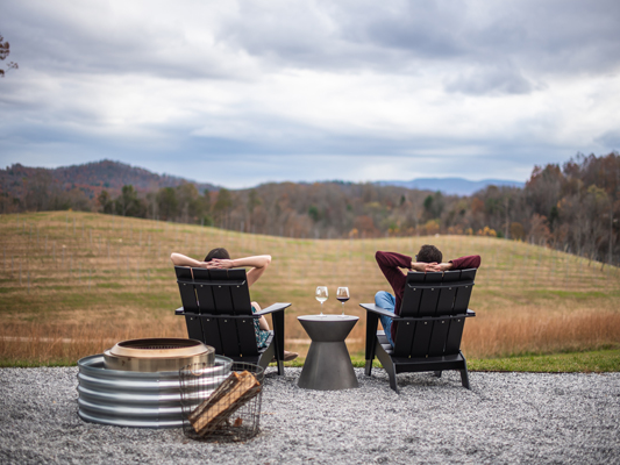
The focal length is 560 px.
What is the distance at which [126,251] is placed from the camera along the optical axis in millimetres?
29327

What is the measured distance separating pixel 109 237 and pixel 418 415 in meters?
29.5

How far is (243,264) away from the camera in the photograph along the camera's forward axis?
525 centimetres

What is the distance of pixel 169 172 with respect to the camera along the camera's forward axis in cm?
5291

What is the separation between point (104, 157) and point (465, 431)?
38.6 metres

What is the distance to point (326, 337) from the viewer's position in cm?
477

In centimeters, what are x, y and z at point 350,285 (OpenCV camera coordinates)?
(207, 270, 2829)

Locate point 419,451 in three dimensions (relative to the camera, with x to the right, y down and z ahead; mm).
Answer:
(627, 1257, 3182)

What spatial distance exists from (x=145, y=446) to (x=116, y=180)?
140 ft

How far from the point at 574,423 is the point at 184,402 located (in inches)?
104

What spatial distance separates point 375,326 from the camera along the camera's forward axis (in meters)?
5.26

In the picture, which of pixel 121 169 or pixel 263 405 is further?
pixel 121 169

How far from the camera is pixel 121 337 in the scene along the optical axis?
363 inches

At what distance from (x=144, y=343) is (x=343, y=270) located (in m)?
27.5

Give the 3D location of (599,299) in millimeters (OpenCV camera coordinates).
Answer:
(13966, 3227, 26682)

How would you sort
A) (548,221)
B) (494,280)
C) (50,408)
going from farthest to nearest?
(548,221)
(494,280)
(50,408)

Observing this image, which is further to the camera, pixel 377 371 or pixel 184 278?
pixel 377 371

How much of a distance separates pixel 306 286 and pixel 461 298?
2315cm

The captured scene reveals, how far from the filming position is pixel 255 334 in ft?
16.0

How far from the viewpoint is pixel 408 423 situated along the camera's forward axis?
3.77 meters

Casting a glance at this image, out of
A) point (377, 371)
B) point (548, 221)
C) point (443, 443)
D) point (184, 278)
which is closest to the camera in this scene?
point (443, 443)

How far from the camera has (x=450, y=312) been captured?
15.6ft

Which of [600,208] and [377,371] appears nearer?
[377,371]
